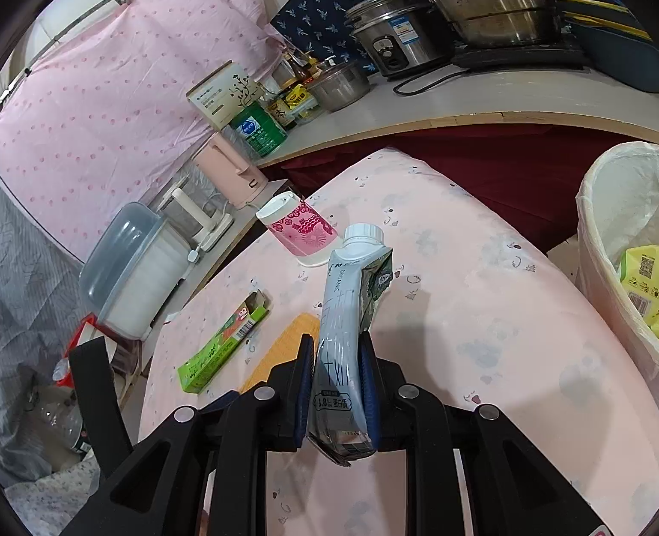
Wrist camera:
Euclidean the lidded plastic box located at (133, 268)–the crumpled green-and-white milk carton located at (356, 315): 75.5cm
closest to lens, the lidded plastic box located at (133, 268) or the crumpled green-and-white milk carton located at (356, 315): The crumpled green-and-white milk carton
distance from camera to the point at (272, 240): 43.4cm
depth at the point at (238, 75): 68.5cm
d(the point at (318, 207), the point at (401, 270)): 21.1cm
